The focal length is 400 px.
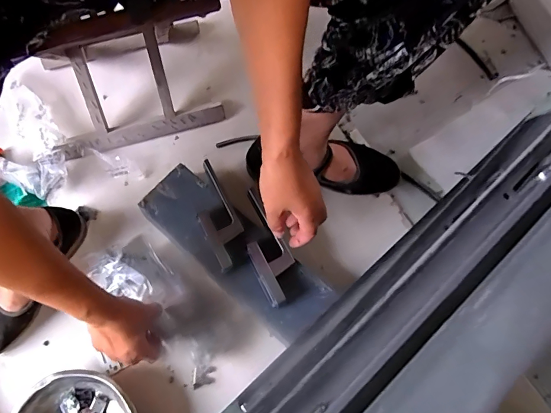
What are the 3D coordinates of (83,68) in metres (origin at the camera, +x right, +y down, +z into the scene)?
(-0.317, -0.226, 0.621)

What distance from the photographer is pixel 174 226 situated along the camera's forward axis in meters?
0.595

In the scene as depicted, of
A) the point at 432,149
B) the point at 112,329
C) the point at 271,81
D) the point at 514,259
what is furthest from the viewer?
the point at 432,149

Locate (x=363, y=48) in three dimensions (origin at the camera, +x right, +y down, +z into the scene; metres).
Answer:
(0.095, -0.177, 0.472)

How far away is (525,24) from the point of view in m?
0.873

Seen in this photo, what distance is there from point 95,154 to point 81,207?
0.100 meters

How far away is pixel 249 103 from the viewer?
78.7 cm

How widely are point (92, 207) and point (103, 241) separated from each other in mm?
64

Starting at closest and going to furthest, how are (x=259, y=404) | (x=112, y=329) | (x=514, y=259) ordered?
1. (x=514, y=259)
2. (x=112, y=329)
3. (x=259, y=404)

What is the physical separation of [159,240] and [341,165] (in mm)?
323

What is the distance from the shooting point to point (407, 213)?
2.328ft

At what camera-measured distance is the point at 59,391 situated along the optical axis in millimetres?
531

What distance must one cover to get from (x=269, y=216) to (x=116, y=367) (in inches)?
13.41

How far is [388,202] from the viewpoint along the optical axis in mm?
712

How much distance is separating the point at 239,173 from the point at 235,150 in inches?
1.71

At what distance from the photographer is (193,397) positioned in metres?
0.568

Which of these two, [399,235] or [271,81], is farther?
[399,235]

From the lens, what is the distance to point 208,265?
22.90 inches

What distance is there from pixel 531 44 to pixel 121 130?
80.3cm

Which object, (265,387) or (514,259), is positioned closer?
(514,259)

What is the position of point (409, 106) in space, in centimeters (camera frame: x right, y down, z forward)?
(24.6, -18.7, 80.0)

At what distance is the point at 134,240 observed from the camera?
644 mm

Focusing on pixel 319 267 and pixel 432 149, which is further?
pixel 432 149
